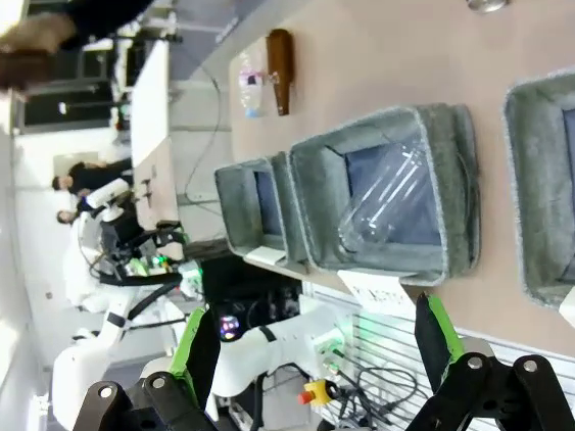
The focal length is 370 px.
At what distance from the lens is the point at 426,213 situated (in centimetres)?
46.6

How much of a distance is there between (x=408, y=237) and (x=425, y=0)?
32.9 cm

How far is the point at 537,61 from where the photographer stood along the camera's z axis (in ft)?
0.98

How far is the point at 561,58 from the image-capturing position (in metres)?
0.27

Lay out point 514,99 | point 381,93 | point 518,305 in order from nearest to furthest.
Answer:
1. point 514,99
2. point 518,305
3. point 381,93

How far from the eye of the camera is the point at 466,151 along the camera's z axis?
0.39m

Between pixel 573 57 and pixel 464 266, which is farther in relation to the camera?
pixel 464 266

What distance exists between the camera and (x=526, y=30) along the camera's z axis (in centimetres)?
30.2

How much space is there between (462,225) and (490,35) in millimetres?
223

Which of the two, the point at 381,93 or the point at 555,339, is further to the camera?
the point at 381,93

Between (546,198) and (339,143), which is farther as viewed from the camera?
(339,143)

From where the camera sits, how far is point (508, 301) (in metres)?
0.37

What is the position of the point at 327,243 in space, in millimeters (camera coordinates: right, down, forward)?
(64, 45, 600)

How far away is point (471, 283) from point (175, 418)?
0.41 metres

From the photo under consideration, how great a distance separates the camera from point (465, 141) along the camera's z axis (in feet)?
1.27

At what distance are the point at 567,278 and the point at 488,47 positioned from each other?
0.870ft

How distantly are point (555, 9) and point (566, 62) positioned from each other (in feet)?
0.19

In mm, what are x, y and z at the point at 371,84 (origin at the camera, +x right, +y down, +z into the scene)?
(127, -201, 536)

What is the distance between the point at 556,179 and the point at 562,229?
0.162 ft

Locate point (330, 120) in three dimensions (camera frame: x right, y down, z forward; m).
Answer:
(0.074, -0.167, 0.632)

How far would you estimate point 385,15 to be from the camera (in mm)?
486

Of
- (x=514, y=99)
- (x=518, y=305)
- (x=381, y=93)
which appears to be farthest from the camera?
(x=381, y=93)

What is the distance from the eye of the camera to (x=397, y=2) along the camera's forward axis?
0.46 m
